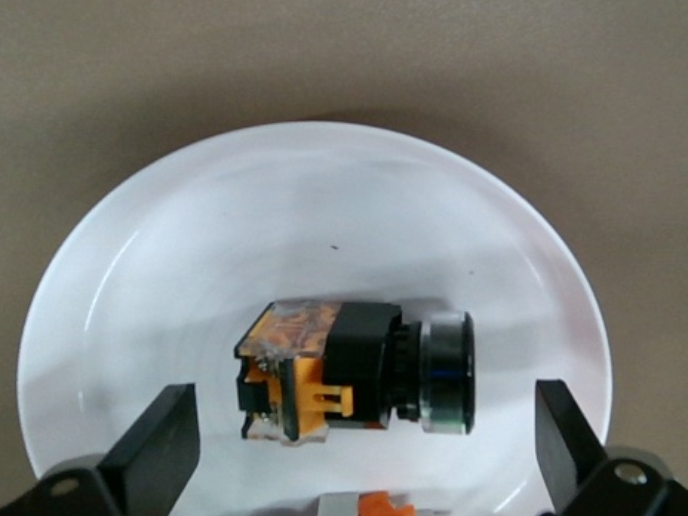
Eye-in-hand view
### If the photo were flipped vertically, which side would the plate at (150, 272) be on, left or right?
Left

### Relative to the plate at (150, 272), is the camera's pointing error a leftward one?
No

